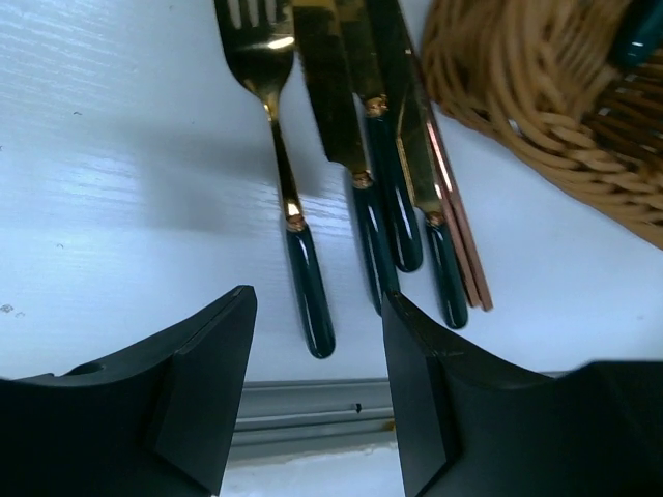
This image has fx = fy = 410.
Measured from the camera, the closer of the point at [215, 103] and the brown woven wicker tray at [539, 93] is the brown woven wicker tray at [539, 93].
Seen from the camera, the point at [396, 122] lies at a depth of 16 cm.
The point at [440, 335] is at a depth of 10 cm.
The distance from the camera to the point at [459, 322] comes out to 23 cm.
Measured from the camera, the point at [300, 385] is 24 cm away.
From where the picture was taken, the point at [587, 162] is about 12 cm away.
